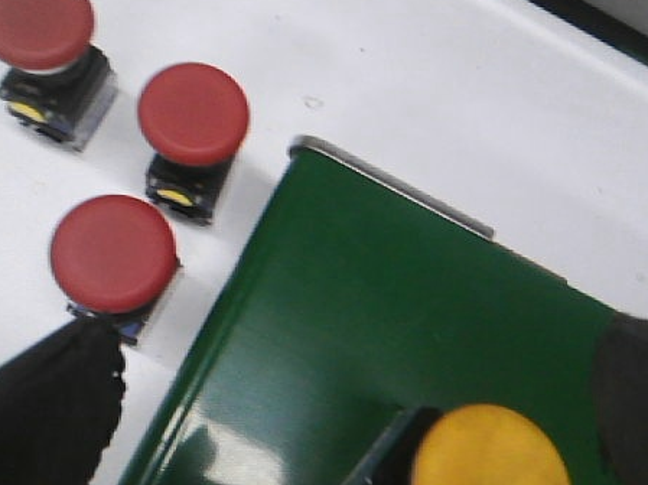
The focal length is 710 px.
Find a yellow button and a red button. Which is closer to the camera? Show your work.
Yellow button: pixel (491, 478), depth ≈ 15.9 cm
Red button: pixel (192, 108), depth ≈ 24.5 cm
Comparison: 15.9 < 24.5
Answer: yellow button
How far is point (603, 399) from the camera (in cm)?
10.2
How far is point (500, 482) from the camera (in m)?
0.158
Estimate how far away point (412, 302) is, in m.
0.245
